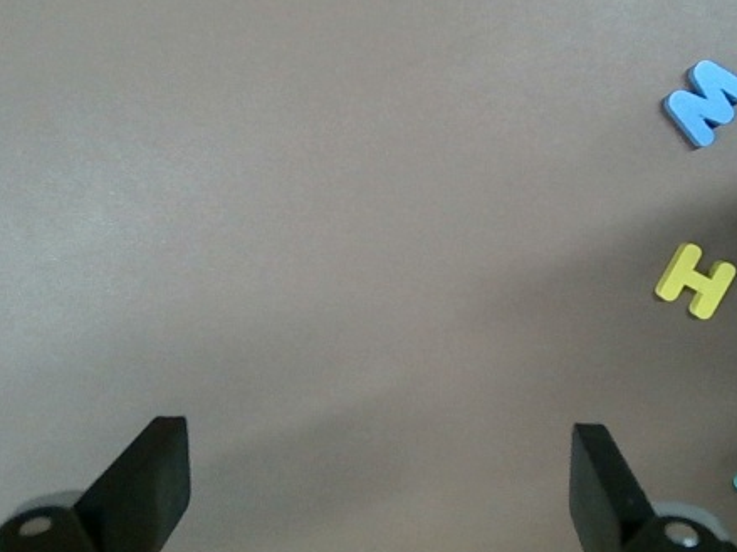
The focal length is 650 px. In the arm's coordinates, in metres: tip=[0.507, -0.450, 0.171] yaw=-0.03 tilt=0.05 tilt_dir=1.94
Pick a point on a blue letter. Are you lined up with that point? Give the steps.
Blue letter: at (702, 109)
Where the gripper would land: (409, 312)
Offset right in the image ~ 0.150 m
Offset up in the image ~ 0.102 m
Image right, in the arm's axes = (cos(yaw), sin(yaw)) = (cos(-0.03), sin(-0.03)) = (1.000, -0.030)
Image up, in the arm's axes = (-sin(yaw), cos(yaw)) = (0.030, 1.000)
Move = offset right * image right + offset up * image up = 0.150 * (1.000, -0.030) + 0.102 * (0.030, 1.000) = (0.153, 0.097) m
Goal = tip + move = (0.507, -0.450) + (0.153, 0.097) = (0.660, -0.353) m
Distance to move = sqrt(0.153**2 + 0.097**2) = 0.181 m
Lined up (within 0.02 m)? 0.181 >= 0.02, so no
